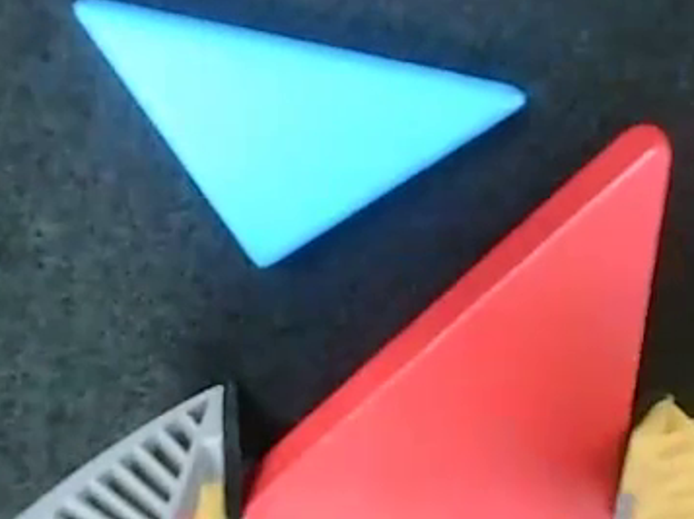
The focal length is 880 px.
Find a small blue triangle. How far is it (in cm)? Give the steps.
Location: (290, 131)
Edge pixels: (256, 260), (302, 42)
Apparent size = √((302 - 256)² + (260 - 42)²) = 223 px
Real size ≈ 2.4 cm
Distance from the camera = focal length × real size / apparent size = 880 × 2.4 / 223 = 9.5 cm
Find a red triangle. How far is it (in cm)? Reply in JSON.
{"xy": [442, 494], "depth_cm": 10.8}
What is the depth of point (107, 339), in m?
0.11
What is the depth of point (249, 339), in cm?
11.3
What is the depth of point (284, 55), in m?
0.09
